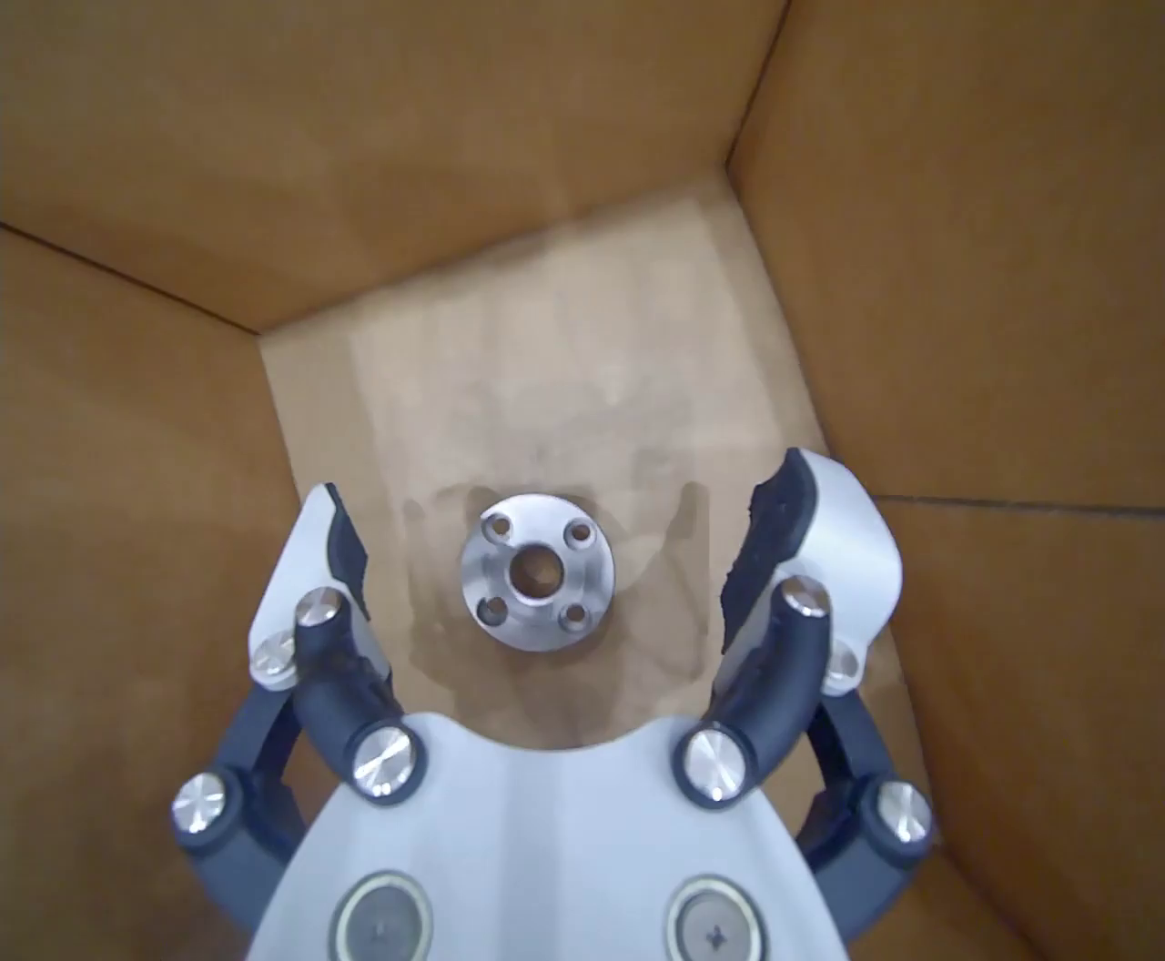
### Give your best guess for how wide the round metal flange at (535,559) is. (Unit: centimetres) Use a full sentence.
The round metal flange at (535,559) is approximately 5.5 cm in width.

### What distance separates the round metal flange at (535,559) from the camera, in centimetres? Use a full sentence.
From the lens, the round metal flange at (535,559) is about 16.5 cm away.

